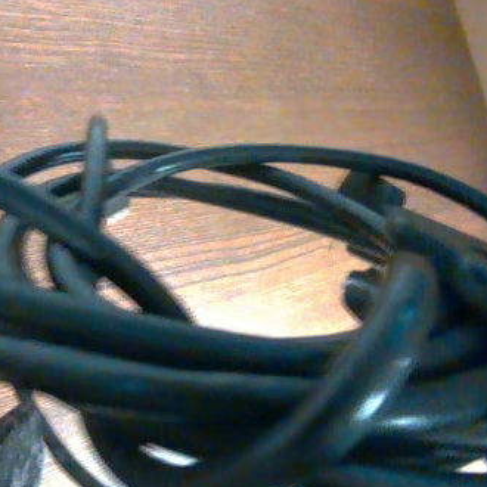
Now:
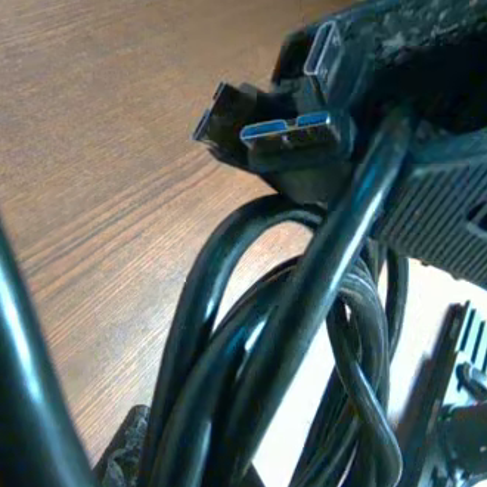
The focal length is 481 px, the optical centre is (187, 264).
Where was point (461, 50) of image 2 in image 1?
moved
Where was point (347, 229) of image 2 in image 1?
moved
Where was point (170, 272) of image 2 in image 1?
hidden
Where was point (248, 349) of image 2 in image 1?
moved
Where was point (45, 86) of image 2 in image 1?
[128, 106]
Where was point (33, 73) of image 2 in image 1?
[122, 88]
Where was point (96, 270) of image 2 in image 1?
hidden
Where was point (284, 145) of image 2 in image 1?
moved
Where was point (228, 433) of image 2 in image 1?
on the gripper
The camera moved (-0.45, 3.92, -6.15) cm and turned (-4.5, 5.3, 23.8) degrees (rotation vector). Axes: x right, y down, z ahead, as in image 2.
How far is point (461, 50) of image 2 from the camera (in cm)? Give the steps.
Match in image 1: it moved, so can't triangulate
Estimated depth ≈ 10.1 cm
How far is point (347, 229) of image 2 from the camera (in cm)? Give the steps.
Match in image 1: it moved, so can't triangulate
Estimated depth ≈ 7.6 cm
